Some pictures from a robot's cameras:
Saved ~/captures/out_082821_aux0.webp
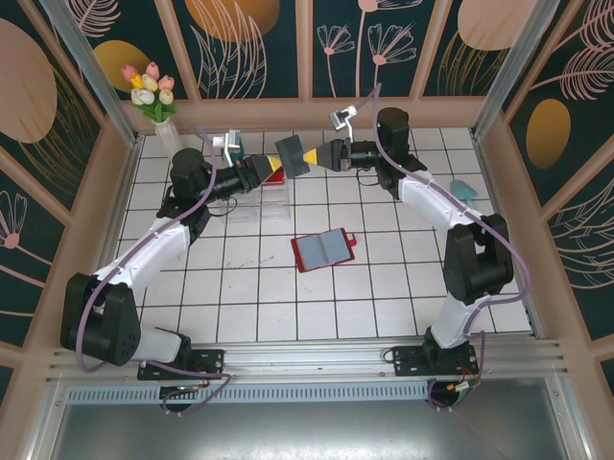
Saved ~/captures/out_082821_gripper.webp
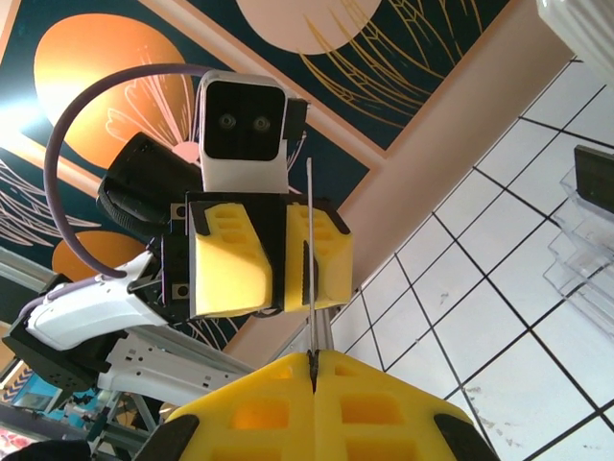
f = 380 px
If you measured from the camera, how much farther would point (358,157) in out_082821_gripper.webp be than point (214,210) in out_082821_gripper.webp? 52.2 cm
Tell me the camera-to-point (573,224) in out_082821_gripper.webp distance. 41.4 cm
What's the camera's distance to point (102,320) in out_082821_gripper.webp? 38.8 cm
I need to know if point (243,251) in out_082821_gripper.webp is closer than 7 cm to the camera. No
